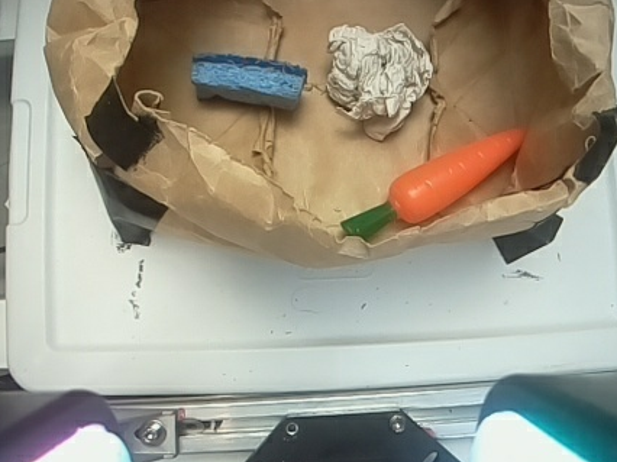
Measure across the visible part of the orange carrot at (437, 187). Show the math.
Physical span ≈ 2.8 cm
Edges: (423, 163), (448, 206)
Apparent span = √((448 − 423)² + (206 − 163)²) = 50 px
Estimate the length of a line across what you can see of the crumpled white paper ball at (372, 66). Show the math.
Physical span ≈ 6.5 cm
Edges: (330, 31), (415, 103)
Apparent span = √((415 − 330)² + (103 − 31)²) = 111 px
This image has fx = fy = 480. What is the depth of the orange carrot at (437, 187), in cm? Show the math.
Distance = focal length × physical span / apparent span = 480 × 2.8 / 50 = 26.9 cm
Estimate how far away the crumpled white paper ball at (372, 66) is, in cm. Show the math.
Distance = focal length × physical span / apparent span = 480 × 6.5 / 111 = 28.1 cm
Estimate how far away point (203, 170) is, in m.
0.175
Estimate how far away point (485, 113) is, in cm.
29.6
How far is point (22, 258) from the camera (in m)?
0.299
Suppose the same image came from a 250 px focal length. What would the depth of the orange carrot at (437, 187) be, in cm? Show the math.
Distance = focal length × physical span / apparent span = 250 × 2.8 / 50 = 14.0 cm
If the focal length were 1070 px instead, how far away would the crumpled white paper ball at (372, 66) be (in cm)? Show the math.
Distance = focal length × physical span / apparent span = 1070 × 6.5 / 111 = 62.7 cm
